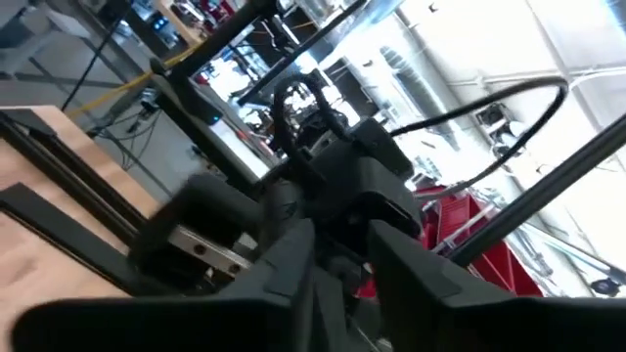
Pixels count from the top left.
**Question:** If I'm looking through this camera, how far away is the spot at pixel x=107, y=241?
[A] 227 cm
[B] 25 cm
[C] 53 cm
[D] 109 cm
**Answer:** [C]

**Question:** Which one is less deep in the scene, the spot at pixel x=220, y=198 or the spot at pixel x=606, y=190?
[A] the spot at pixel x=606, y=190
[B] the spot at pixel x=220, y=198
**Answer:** [B]

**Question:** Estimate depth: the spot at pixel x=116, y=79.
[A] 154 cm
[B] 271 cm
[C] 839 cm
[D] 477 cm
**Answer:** [B]

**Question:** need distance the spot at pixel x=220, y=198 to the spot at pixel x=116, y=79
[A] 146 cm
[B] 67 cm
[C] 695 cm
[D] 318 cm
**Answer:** [D]

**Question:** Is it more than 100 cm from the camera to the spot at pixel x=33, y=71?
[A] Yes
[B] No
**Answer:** [A]

